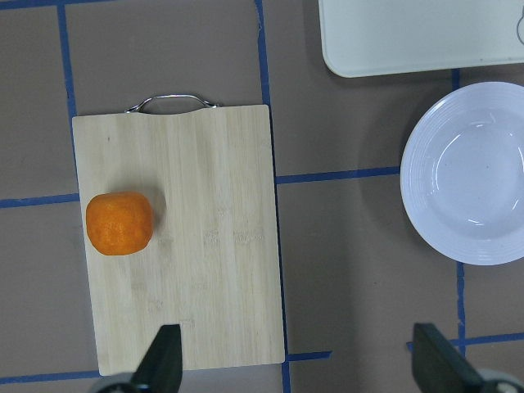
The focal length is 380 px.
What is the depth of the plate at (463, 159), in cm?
46.3
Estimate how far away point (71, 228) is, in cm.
48.8
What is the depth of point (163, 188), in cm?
47.2
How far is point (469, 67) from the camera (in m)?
0.481
